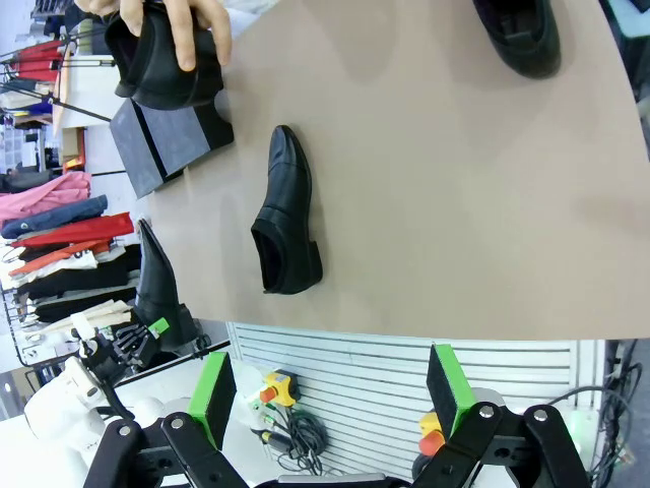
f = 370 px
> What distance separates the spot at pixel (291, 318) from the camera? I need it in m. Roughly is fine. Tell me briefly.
Estimated at 0.70m.
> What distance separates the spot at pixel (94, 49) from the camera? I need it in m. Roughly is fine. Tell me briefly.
Estimated at 2.95m.
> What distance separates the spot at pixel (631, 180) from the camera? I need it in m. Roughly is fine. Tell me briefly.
Estimated at 0.28m.
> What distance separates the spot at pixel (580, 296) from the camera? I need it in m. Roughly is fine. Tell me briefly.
Estimated at 0.35m.
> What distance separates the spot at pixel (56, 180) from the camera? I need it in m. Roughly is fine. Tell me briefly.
Estimated at 1.78m.
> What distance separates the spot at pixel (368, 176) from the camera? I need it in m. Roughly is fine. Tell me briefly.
Estimated at 0.51m.
